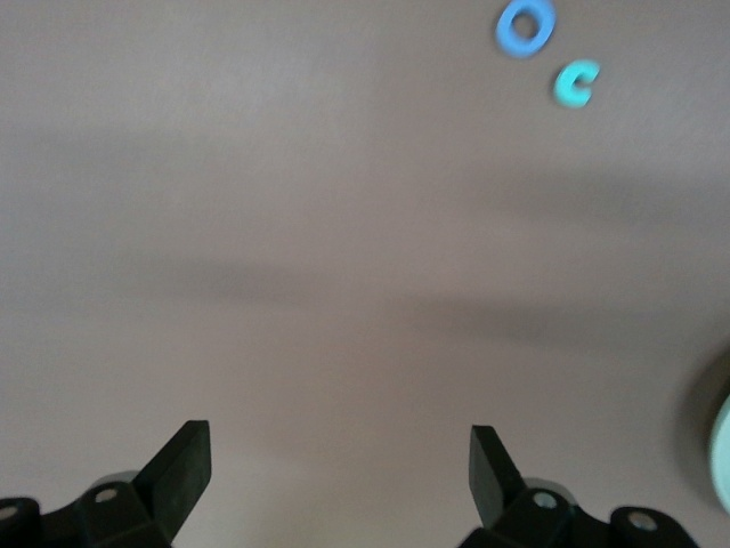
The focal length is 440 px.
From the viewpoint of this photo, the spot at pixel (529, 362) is 13.7 inches away.
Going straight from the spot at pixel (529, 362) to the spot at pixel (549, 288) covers 2.5 inches.
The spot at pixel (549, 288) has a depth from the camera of 12.9 inches.
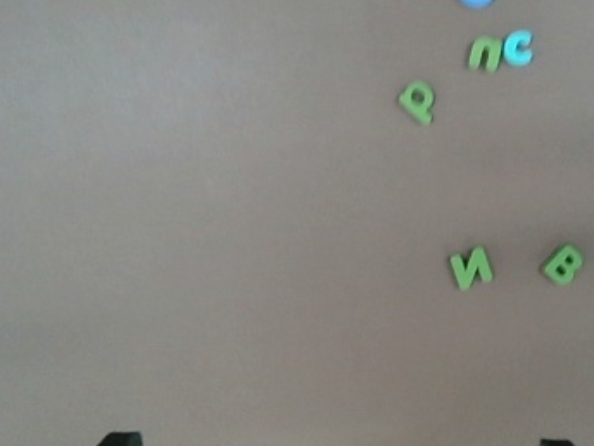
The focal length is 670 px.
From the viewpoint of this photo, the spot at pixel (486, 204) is 21.9 inches away.
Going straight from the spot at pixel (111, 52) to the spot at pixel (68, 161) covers 3.9 inches.
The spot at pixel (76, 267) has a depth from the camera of 24.1 inches.
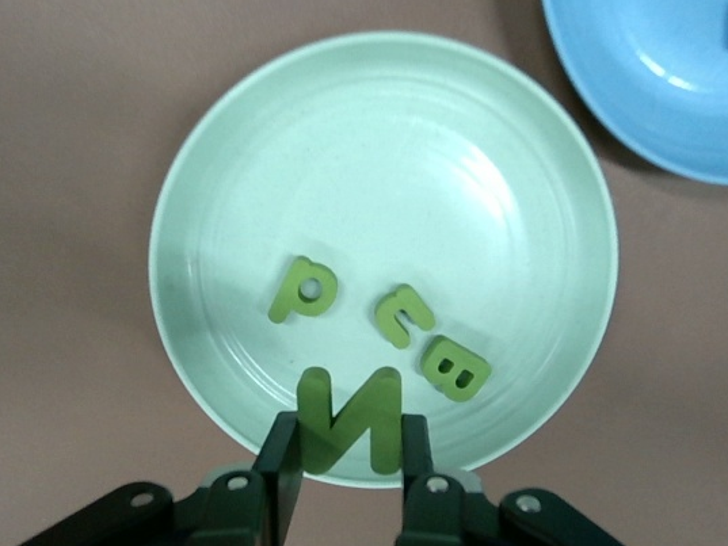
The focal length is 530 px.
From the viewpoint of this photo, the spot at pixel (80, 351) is 10.0 inches away.
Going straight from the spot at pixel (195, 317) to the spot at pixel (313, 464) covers 4.2 inches.
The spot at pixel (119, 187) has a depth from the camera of 9.3 inches.
